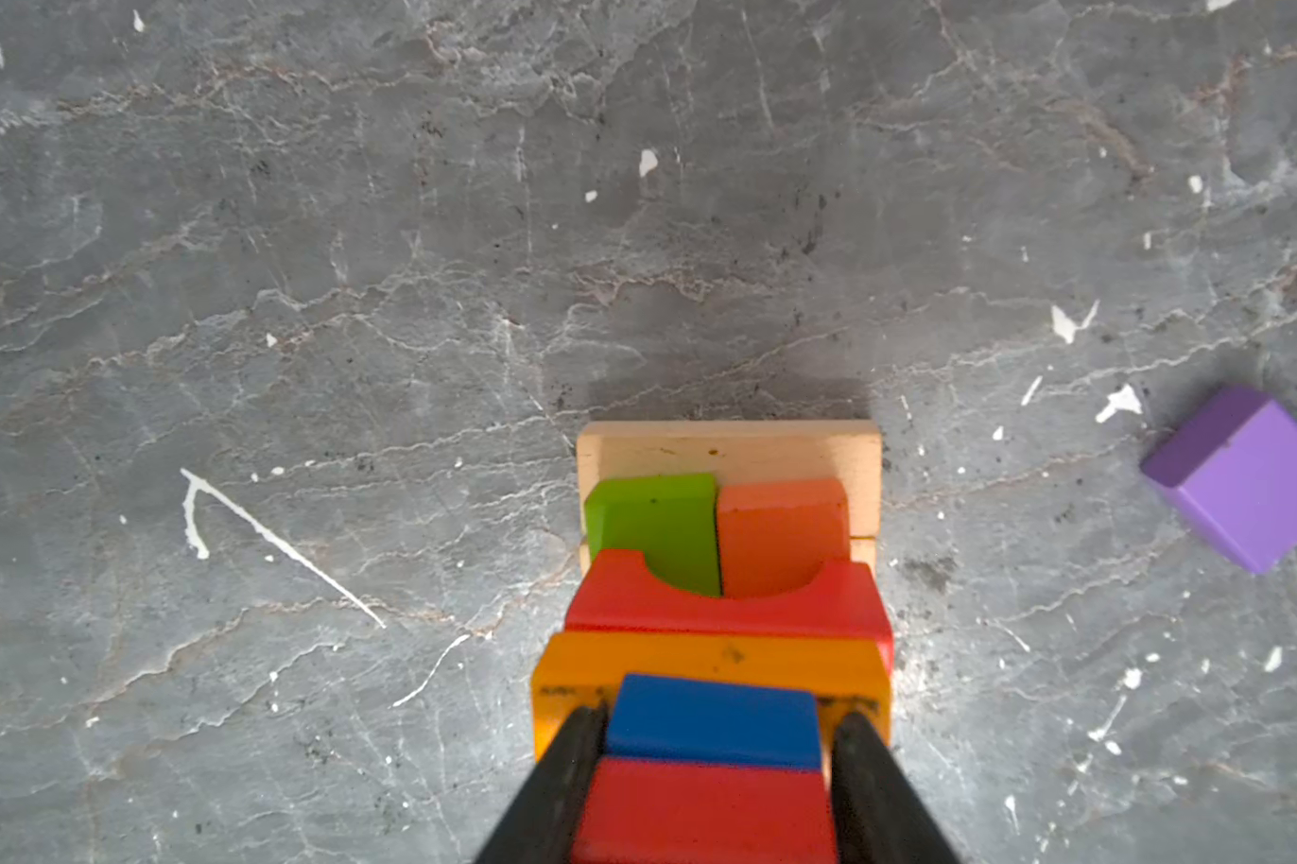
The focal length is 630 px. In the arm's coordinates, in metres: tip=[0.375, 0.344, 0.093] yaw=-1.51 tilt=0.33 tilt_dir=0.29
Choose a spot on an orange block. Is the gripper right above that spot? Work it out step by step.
Orange block: pixel (714, 657)
Where the gripper would land: (713, 738)
Error right in the picture ≈ -0.001 m
Error up in the picture ≈ 0.005 m
Picture right, in the arm's axes = (cos(yaw), sin(yaw)) = (cos(-1.51), sin(-1.51)) = (0.061, -0.998)
Picture up, in the arm's axes = (-sin(yaw), cos(yaw)) = (0.998, 0.061)
Move = error right × picture right + error up × picture up = -0.001 × (0.061, -0.998) + 0.005 × (0.998, 0.061) = (0.005, 0.001) m
Goal = tip + move = (0.375, 0.344) + (0.005, 0.001) = (0.380, 0.345) m
Length of the move = √(0.005² + 0.001²) = 0.005 m
Lined up (within 0.02 m)? 0.005 < 0.02, so yes
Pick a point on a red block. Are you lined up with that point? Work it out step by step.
Red block: pixel (700, 849)
Where the gripper would land: (713, 738)
Error right in the picture ≈ 0.000 m
Error up in the picture ≈ 0.003 m
Picture right, in the arm's axes = (cos(yaw), sin(yaw)) = (cos(-1.51), sin(-1.51)) = (0.061, -0.998)
Picture up, in the arm's axes = (-sin(yaw), cos(yaw)) = (0.998, 0.061)
Move = error right × picture right + error up × picture up = 0.000 × (0.061, -0.998) + 0.003 × (0.998, 0.061) = (0.003, 0.000) m
Goal = tip + move = (0.375, 0.344) + (0.003, 0.000) = (0.378, 0.344) m
Length of the move = √(0.003² + 0.000²) = 0.003 m
Lined up (within 0.02 m)? 0.003 < 0.02, so yes
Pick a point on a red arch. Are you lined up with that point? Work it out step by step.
Red arch: pixel (726, 603)
Where the gripper would land: (713, 738)
Error right in the picture ≈ 0.000 m
Error up in the picture ≈ 0.006 m
Picture right, in the arm's axes = (cos(yaw), sin(yaw)) = (cos(-1.51), sin(-1.51)) = (0.061, -0.998)
Picture up, in the arm's axes = (-sin(yaw), cos(yaw)) = (0.998, 0.061)
Move = error right × picture right + error up × picture up = 0.000 × (0.061, -0.998) + 0.006 × (0.998, 0.061) = (0.006, 0.000) m
Goal = tip + move = (0.375, 0.344) + (0.006, 0.000) = (0.381, 0.344) m
Length of the move = √(0.006² + 0.000²) = 0.006 m
Lined up (within 0.02 m)? 0.006 < 0.02, so yes
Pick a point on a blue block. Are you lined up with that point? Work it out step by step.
Blue block: pixel (714, 717)
Where the gripper would land: (713, 738)
Error right in the picture ≈ 0.000 m
Error up in the picture ≈ 0.006 m
Picture right, in the arm's axes = (cos(yaw), sin(yaw)) = (cos(-1.51), sin(-1.51)) = (0.061, -0.998)
Picture up, in the arm's axes = (-sin(yaw), cos(yaw)) = (0.998, 0.061)
Move = error right × picture right + error up × picture up = 0.000 × (0.061, -0.998) + 0.006 × (0.998, 0.061) = (0.006, 0.000) m
Goal = tip + move = (0.375, 0.344) + (0.006, 0.000) = (0.381, 0.344) m
Length of the move = √(0.006² + 0.000²) = 0.006 m
Lined up (within 0.02 m)? 0.006 < 0.02, so yes
